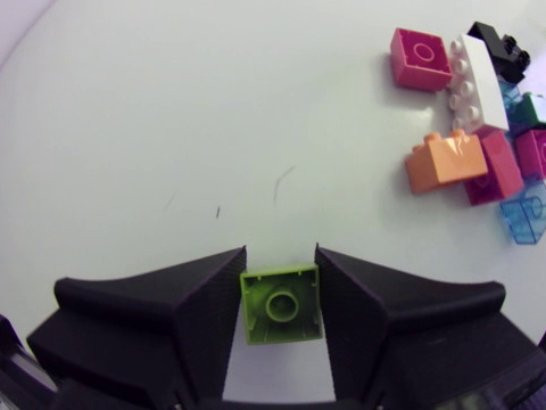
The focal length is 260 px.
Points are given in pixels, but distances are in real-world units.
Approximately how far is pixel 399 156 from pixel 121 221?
171 mm

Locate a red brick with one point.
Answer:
[501,163]

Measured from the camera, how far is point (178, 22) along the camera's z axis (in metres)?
0.161

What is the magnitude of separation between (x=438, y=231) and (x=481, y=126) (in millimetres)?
61

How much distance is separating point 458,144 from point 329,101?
75 mm

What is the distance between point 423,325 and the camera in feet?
0.133

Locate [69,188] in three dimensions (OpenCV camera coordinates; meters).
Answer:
(-0.158, -0.009, 0.156)

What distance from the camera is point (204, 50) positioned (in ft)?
0.499

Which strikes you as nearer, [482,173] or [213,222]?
[482,173]

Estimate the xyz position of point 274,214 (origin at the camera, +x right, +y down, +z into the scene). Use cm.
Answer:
(0.1, 0.5, 13.2)

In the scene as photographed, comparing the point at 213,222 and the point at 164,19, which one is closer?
the point at 213,222

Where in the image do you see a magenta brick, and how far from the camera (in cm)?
(420, 57), 11.0 cm

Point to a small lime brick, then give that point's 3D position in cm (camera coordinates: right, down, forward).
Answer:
(281, 302), at (0.4, 4.3, 10.8)

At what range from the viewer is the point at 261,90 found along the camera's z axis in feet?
0.465

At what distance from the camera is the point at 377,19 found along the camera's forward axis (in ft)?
0.453

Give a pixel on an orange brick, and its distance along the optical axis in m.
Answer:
[448, 160], 0.094 m

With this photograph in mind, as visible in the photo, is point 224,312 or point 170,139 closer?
point 224,312

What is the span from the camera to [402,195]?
0.407 feet

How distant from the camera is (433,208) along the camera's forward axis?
0.121m

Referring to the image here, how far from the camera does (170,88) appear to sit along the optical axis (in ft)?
0.497

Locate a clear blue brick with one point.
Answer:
(527, 211)

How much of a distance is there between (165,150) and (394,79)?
147 mm

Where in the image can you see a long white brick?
[470, 83]
